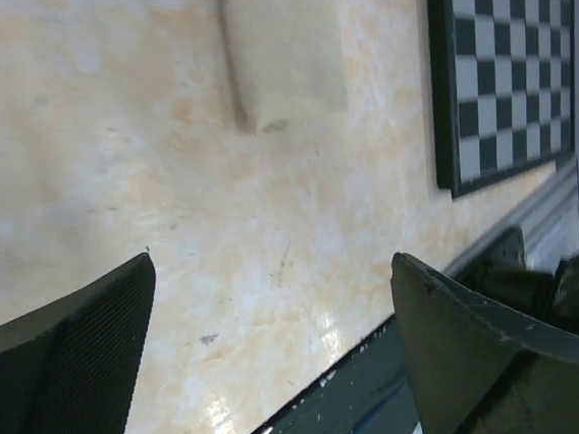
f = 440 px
Query: Is distance camera to the point at (107, 89) smaller than 0.09 m? (Y/N)
Result: N.
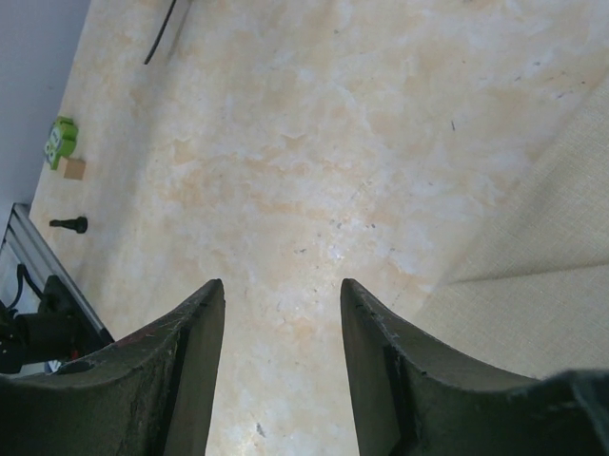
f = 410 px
Query: Is distance camera to the point at (175, 437) smaller than 0.1 m? (Y/N)
Result: Y.
